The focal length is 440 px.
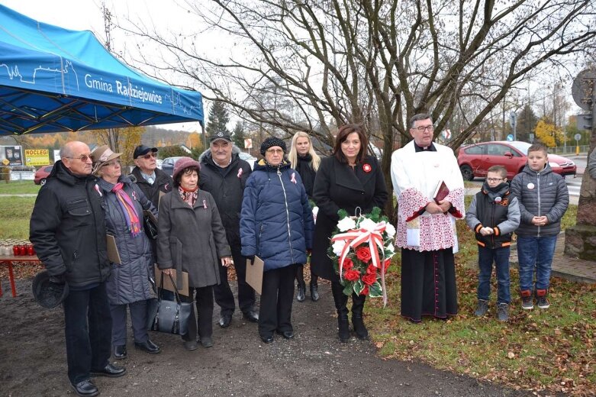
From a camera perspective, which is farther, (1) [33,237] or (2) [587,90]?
(2) [587,90]

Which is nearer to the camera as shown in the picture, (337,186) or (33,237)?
(33,237)

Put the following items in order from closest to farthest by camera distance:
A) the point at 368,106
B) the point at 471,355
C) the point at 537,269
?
the point at 471,355
the point at 537,269
the point at 368,106

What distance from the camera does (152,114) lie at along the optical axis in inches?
240

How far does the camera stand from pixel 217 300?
4781 mm

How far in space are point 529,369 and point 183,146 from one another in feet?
107

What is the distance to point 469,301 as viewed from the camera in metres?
5.03

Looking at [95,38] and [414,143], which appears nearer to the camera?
[414,143]

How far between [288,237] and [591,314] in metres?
3.06

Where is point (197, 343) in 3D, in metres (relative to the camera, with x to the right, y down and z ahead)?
(-0.96, 1.38, 4.24)

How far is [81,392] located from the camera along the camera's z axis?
10.8 ft

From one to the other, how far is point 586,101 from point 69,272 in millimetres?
6201

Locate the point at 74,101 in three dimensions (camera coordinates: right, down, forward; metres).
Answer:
(-2.64, -1.15, 5.25)

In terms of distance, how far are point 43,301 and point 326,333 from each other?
252 centimetres

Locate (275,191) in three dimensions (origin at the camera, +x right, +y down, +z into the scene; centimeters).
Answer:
(-21, -7, 412)

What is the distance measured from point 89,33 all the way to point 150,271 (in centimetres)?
304

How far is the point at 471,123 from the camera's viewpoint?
23.1 feet

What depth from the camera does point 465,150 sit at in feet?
60.4

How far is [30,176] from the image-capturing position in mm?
36031

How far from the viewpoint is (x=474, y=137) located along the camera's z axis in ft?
25.6

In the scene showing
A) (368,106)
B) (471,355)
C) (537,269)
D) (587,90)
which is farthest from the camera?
(368,106)

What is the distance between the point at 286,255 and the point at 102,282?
1557mm

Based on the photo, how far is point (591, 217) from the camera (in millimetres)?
5516
